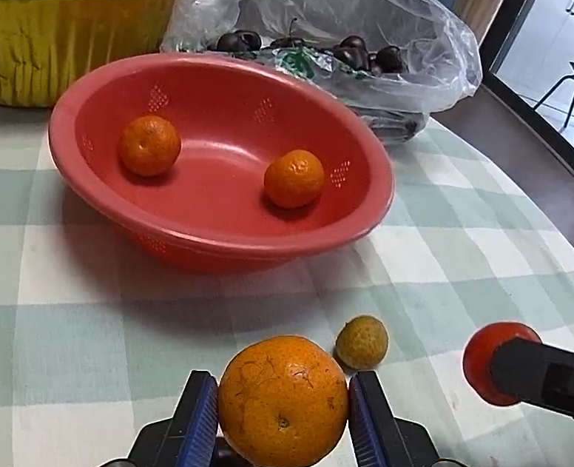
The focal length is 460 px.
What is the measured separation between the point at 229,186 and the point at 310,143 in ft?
0.212

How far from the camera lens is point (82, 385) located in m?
0.177

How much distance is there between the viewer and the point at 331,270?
275mm

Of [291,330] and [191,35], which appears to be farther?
[191,35]

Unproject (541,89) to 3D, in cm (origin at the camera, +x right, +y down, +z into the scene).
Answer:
(170.6, -99.8, 263.8)

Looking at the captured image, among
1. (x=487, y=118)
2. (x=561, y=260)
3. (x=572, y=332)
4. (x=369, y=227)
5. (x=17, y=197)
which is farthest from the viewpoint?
(x=487, y=118)

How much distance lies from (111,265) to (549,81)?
10.410 ft

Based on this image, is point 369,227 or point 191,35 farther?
point 191,35

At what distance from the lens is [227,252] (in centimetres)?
18.3

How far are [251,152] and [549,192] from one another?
1.919 metres

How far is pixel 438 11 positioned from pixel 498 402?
0.330 metres

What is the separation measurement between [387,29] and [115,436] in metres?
0.447

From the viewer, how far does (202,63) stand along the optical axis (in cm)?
30.7

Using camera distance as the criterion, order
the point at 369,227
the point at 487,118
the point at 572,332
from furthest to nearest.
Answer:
1. the point at 487,118
2. the point at 572,332
3. the point at 369,227

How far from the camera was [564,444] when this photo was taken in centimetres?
22.7

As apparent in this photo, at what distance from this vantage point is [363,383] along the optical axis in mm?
112

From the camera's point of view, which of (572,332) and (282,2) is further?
(282,2)

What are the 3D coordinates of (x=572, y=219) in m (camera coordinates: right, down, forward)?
(1.243, -0.084, 1.716)

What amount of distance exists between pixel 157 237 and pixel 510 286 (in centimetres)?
27.2

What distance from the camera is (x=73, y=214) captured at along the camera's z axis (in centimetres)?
24.5

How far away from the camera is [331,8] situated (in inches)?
16.49

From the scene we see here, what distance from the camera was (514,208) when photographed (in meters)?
0.423

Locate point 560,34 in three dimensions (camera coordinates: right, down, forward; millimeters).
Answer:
(1830, -1378, 2469)
